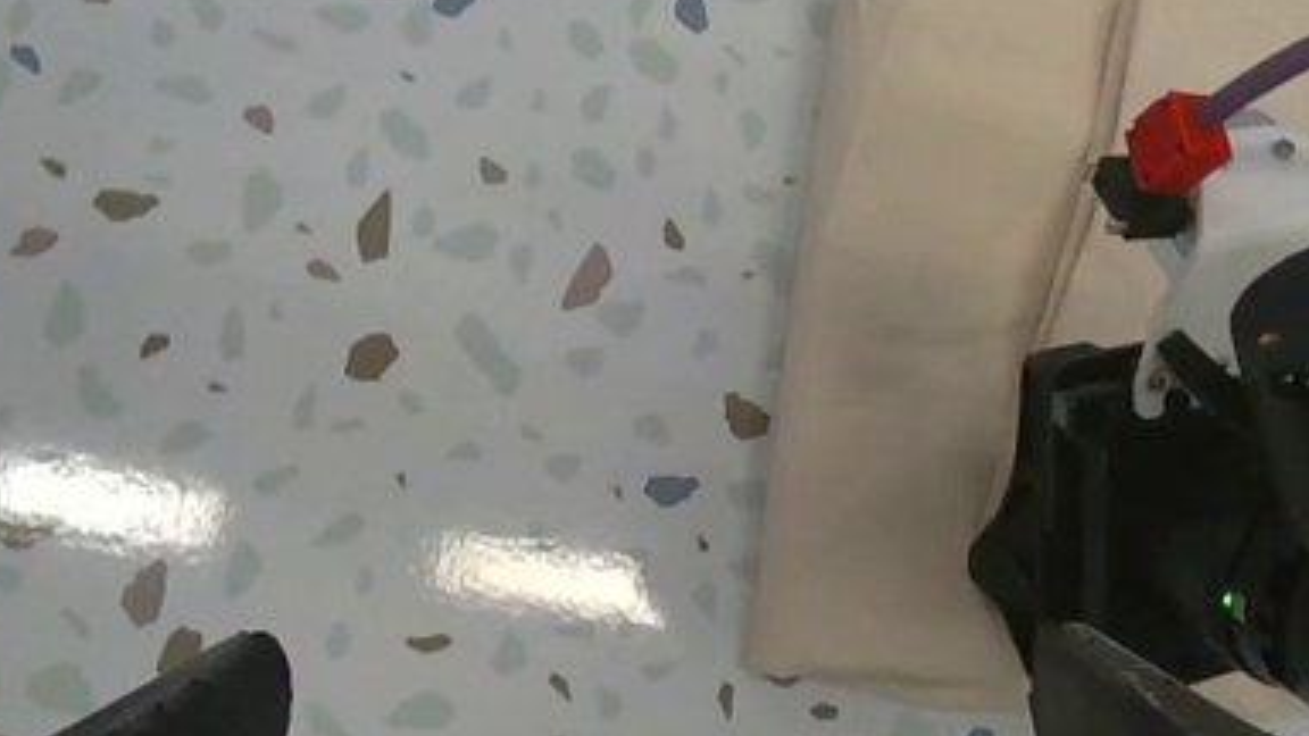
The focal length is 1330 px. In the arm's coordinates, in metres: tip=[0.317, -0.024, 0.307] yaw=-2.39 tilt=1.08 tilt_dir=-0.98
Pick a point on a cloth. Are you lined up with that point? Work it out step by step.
Cloth: pixel (1010, 22)
Spot straight below the gripper: (427, 692)
Error right in the image ≈ 0.192 m
Error up in the image ≈ 0.241 m
Image right, in the arm's axes = (cos(yaw), sin(yaw)) = (cos(-2.39), sin(-2.39)) = (-0.731, -0.683)
Image up, in the arm's axes = (-sin(yaw), cos(yaw)) = (0.683, -0.731)
Move = error right × image right + error up × image up = 0.192 × (-0.731, -0.683) + 0.241 × (0.683, -0.731) = (0.024, -0.307) m
Target = tip + move = (0.317, -0.024) + (0.024, -0.307) = (0.341, -0.331) m
Distance to move = √(0.024² + (-0.307)²) = 0.308 m
Lined up (within 0.02 m)? 0.308 ≥ 0.02, so no
